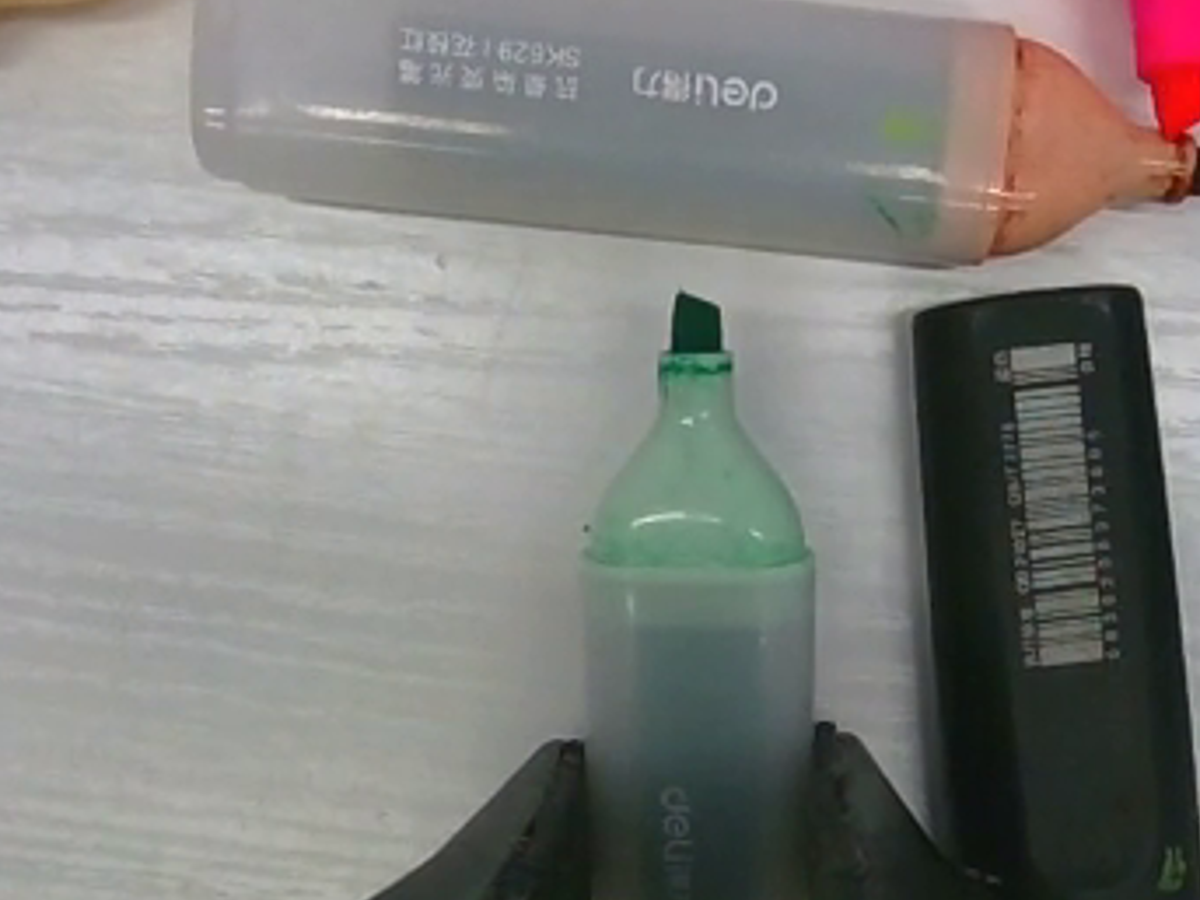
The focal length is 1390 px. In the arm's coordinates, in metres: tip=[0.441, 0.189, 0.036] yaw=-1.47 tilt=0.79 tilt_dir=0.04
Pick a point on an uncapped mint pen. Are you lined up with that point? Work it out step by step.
Uncapped mint pen: pixel (697, 583)
Spot straight below the gripper: (702, 769)
Error right in the image ≈ -0.001 m
Error up in the image ≈ 0.021 m
Image right, in the arm's axes = (cos(yaw), sin(yaw)) = (cos(-1.47), sin(-1.47)) = (0.101, -0.995)
Image up, in the arm's axes = (-sin(yaw), cos(yaw)) = (0.995, 0.101)
Move = error right × image right + error up × image up = -0.001 × (0.101, -0.995) + 0.021 × (0.995, 0.101) = (0.021, 0.003) m
New position = tip + move = (0.441, 0.189) + (0.021, 0.003) = (0.462, 0.192) m
Distance to move = √(0.021² + 0.003²) = 0.021 m
Lined up (within 0.02 m)? 0.021 ≥ 0.02, so no
